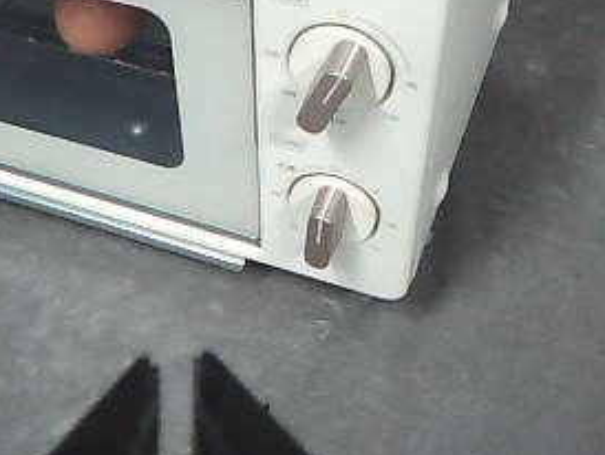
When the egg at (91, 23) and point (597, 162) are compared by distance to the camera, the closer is the egg at (91, 23).
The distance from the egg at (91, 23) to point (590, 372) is 9.9 in.
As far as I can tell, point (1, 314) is 17.8 in from the camera.
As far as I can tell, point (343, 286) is 17.0 in from the camera.
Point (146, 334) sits 17.6 in from the camera.
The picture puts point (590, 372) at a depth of 17.4 in.
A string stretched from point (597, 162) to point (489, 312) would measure 4.3 in.
